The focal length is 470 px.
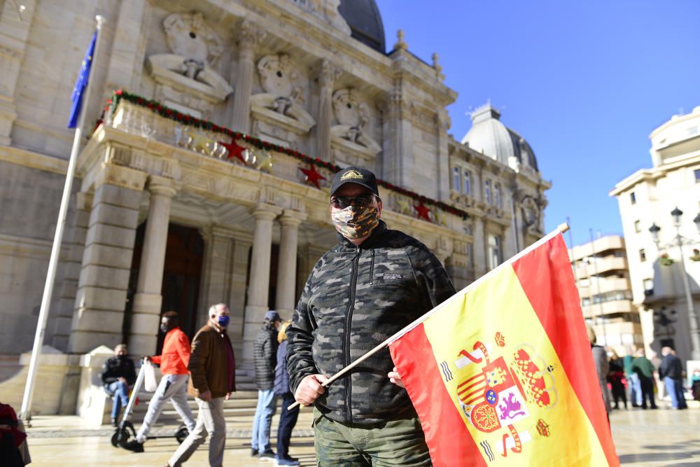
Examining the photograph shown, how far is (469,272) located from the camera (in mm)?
21984

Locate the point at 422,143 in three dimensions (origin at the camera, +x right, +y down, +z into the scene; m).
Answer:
(3.96, -4.93, 25.39)

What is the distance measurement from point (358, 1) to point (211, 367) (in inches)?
1068

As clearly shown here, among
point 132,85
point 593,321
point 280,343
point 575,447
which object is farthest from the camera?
point 593,321

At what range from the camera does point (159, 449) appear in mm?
7234

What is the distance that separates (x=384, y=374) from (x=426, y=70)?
26.4 meters

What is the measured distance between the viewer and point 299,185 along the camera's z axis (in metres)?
15.4

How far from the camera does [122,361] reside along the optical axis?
9.00m

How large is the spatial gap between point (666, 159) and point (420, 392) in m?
48.0

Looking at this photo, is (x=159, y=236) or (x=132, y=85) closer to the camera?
(x=159, y=236)

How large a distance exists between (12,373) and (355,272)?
39.7ft

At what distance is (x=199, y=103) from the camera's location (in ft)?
61.2

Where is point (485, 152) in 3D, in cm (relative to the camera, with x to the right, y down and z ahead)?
(1226, -729, 4209)

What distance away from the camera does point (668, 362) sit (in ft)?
45.4

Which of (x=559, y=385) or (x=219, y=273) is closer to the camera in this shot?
(x=559, y=385)

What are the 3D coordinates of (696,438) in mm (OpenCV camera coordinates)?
(6199, 3673, 8328)

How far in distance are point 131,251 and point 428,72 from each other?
65.2 ft

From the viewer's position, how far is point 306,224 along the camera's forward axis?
17.5m

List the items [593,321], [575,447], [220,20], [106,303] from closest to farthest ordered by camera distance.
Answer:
1. [575,447]
2. [106,303]
3. [220,20]
4. [593,321]

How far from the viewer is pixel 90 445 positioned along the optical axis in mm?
7344

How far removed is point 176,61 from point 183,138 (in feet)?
19.3

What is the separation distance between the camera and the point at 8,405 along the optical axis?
144 inches
